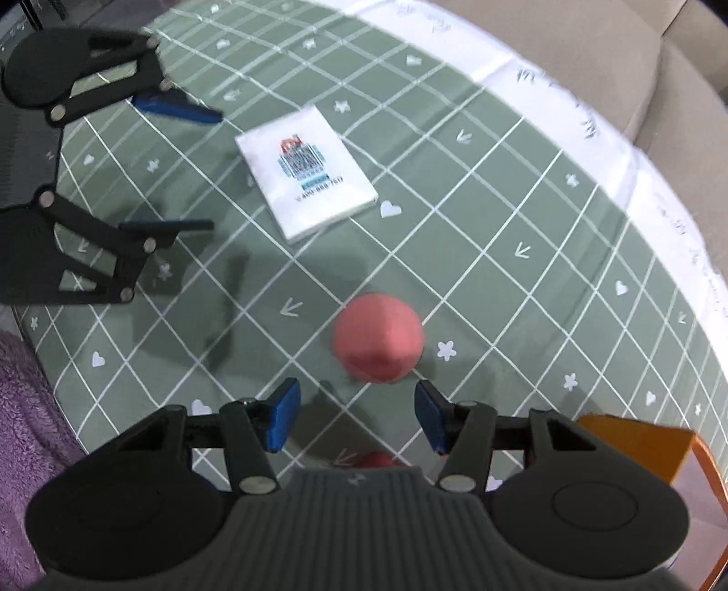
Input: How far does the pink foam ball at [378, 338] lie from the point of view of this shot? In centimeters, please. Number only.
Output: 17.4
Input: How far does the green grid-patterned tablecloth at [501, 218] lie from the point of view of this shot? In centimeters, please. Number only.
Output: 23.1
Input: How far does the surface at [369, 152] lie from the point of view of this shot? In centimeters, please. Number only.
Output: 23.8
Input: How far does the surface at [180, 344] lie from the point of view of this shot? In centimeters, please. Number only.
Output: 21.5
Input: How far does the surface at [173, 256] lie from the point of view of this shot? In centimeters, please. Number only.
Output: 22.4
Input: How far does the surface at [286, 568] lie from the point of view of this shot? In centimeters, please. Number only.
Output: 3.7
